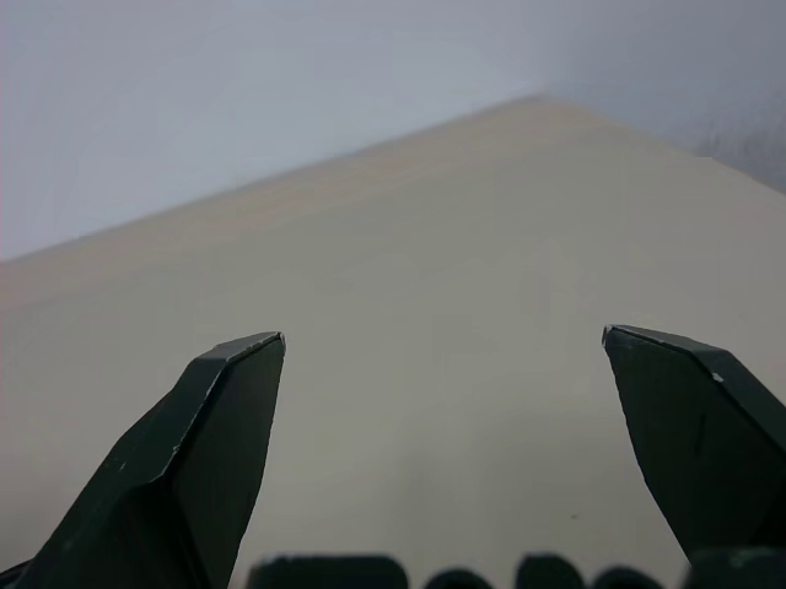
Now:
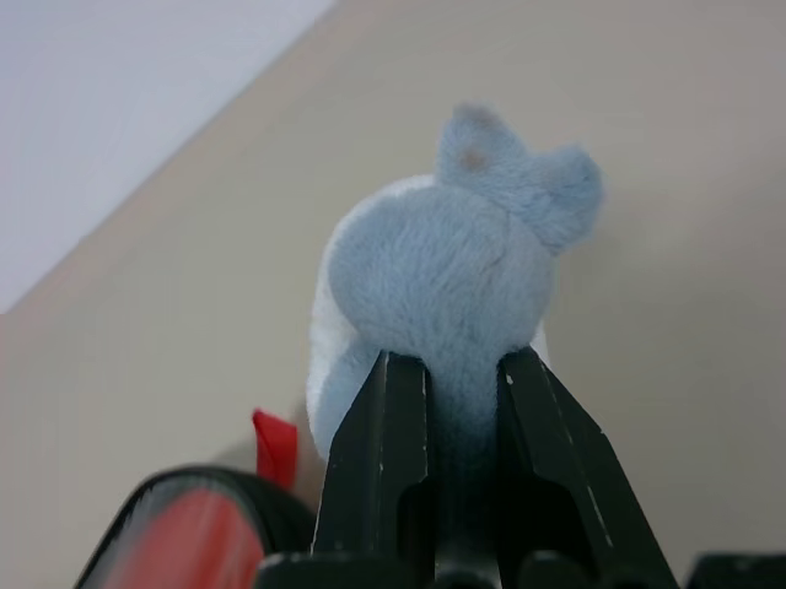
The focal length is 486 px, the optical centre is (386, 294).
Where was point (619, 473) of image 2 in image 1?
on the gripper
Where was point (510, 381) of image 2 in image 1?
on the gripper
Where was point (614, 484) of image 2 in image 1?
on the gripper
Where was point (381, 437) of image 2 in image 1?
on the gripper
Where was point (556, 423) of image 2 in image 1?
on the gripper
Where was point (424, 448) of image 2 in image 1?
on the gripper
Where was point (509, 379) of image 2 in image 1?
on the gripper
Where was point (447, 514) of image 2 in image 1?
on the gripper
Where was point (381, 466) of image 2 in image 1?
on the gripper
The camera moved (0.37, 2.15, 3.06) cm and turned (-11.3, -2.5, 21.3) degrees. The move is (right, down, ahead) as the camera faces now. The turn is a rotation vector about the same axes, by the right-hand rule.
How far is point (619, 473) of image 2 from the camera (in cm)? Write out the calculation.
Match in image 1: it moves with the camera, so can't triangulate
Depth ≈ 6.2 cm
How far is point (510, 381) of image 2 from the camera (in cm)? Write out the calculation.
Match in image 1: it moves with the camera, so can't triangulate
Depth ≈ 7.0 cm
